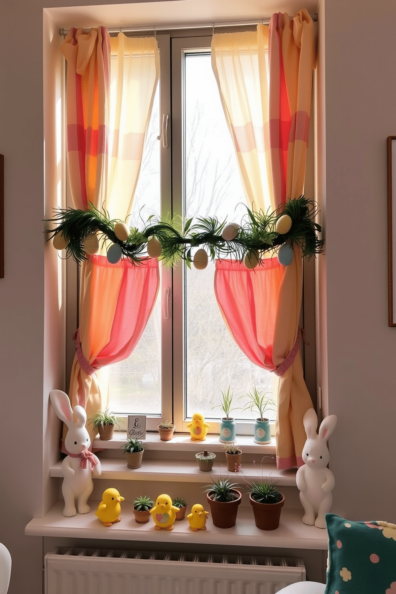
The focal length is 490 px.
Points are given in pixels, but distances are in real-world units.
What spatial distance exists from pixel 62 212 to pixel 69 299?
0.43 meters

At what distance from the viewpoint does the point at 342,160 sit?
187 cm

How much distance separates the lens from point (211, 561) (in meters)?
1.87

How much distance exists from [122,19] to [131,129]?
0.48 m

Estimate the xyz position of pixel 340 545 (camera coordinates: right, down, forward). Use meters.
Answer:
(0.37, 0.65, 1.27)

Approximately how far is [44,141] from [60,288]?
0.63 meters

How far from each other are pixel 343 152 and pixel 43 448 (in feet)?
5.52

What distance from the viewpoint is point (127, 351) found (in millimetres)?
2166

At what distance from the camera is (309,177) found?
2.16 metres

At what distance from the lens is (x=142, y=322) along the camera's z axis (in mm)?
2152

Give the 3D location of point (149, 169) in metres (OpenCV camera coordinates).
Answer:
(-0.23, -0.60, 2.28)

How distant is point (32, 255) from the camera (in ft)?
6.63

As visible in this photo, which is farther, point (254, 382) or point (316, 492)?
point (254, 382)

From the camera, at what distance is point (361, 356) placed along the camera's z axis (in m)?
1.86

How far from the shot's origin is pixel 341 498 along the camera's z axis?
1.86 meters

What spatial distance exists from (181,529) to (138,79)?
1.92 metres

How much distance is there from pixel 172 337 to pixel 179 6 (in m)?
1.42

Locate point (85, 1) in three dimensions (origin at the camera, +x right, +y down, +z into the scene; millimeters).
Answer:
(-467, -1224, 2010)

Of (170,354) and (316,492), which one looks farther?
(170,354)

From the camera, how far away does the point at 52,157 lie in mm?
2123

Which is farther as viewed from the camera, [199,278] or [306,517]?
[199,278]
